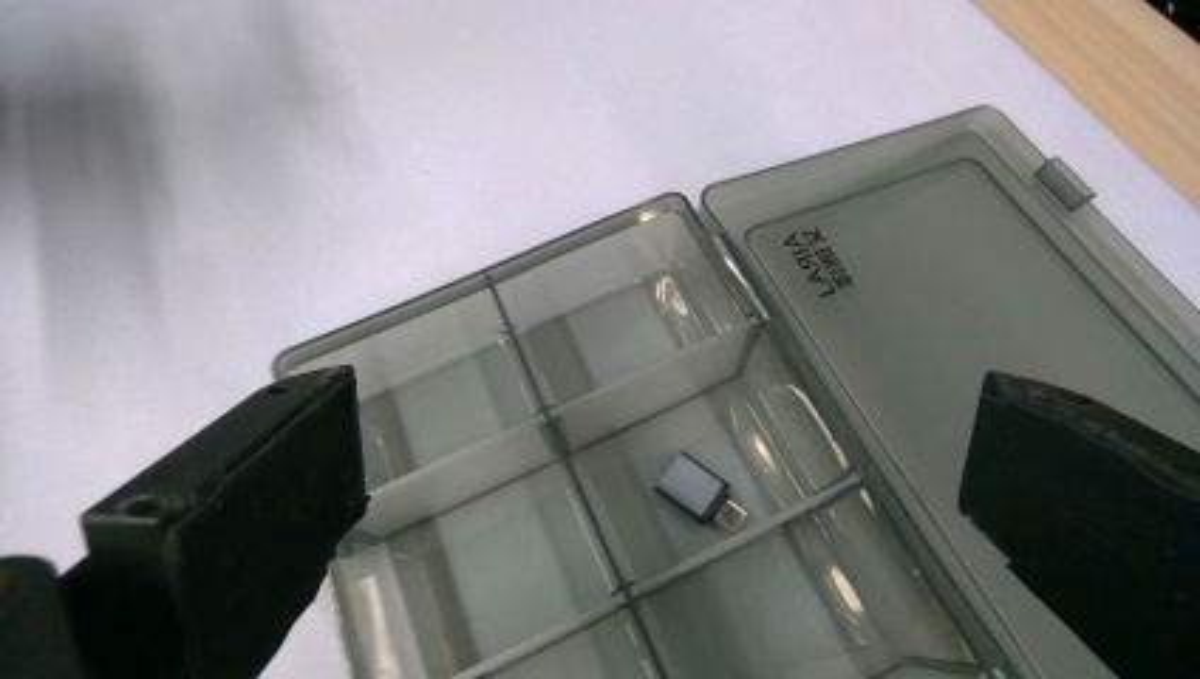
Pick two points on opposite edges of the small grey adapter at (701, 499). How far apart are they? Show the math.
Actual span ~ 1.4 cm
Endpoints: (689, 516), (718, 478)
Apparent span = sqrt((718 - 689)**2 + (516 - 478)**2) = 48 px
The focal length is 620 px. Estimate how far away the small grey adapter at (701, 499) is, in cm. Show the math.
Depth = focal length * actual span / apparent span = 620 * 1.4 / 48 = 18.1 cm
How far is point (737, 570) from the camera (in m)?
0.180
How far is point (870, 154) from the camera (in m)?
0.221
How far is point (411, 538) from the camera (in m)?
0.190
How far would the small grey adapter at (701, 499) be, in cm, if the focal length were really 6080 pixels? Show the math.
Depth = focal length * actual span / apparent span = 6080 * 1.4 / 48 = 177.3 cm
